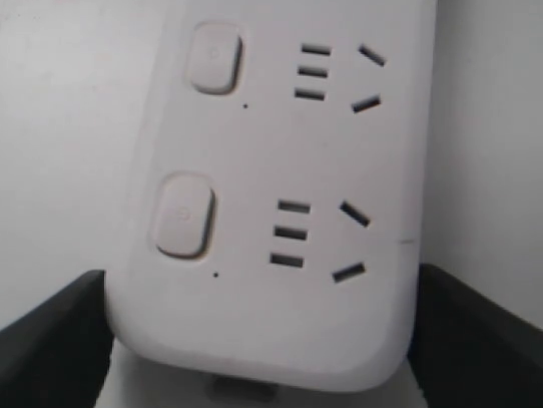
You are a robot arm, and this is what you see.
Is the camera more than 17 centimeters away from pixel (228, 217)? no
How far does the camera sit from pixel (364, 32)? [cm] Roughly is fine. approx. 13 centimeters
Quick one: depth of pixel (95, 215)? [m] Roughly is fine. approx. 0.14 meters
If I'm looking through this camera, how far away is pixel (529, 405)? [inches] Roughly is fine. approx. 3 inches
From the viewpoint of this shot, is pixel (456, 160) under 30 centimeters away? yes
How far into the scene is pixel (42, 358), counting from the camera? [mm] approx. 87 millimeters
